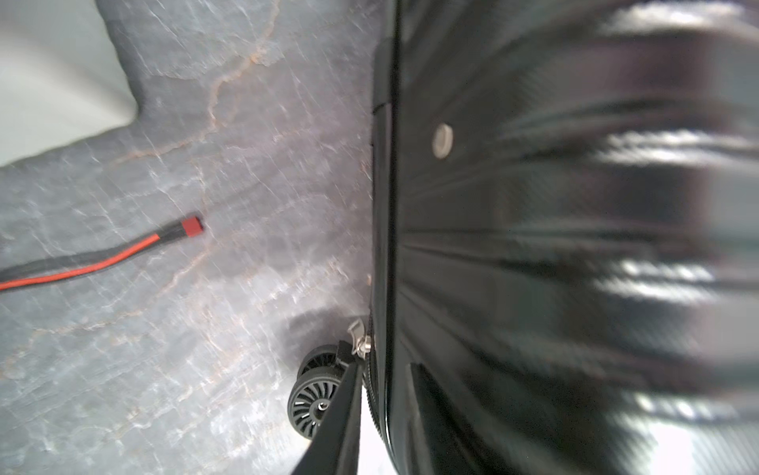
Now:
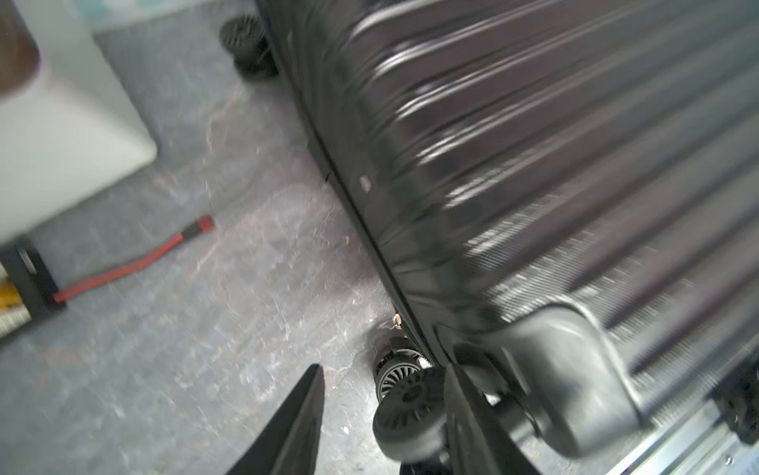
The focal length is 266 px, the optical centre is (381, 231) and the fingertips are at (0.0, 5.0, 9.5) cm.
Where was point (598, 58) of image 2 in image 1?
out of view
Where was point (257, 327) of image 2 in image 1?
[241, 368]
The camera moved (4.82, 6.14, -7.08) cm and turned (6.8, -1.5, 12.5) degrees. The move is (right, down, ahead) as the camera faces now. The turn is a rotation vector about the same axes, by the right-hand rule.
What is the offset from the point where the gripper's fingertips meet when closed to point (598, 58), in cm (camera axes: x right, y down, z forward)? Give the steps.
In image 1: out of view, so can't triangulate
Depth by eye ≈ 13.0 cm
Right of the camera ≈ 10.6 cm
Down from the camera ≈ -7.9 cm
From the fingertips = (right, down, depth) − fingertips = (10.6, -7.9, 13.0) − (0.0, 5.0, 9.5) = (10.6, -12.9, 3.5) cm
Between the fingers? no
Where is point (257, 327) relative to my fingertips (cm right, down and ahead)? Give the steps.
In image 1: (241, 368)
Lens distortion: small
With the camera's turn undone = (241, 368) rotated by (-6.8, 1.5, -12.5) degrees = (278, 438)
Disparity in y = 438 − 327 = 111 px
Pixels from centre = 438 − 231 = 207 px
Depth = (focal length × move down − pixels from centre × move ahead) ÷ disparity = (266 × 6.14 − 207 × (-7.08)) ÷ 111 = (1633.24 − (-1465.56)) ÷ 111 = 3098.8 ÷ 111 = 27.9 cm
Right of the camera ≈ -13.1 cm
Down from the camera ≈ 9.4 cm
From the fingertips = (right, down, depth) − fingertips = (-13.1, 9.4, 27.9) − (0.0, 5.0, 9.5) = (-13.1, 4.4, 18.4) cm
Between the fingers? no
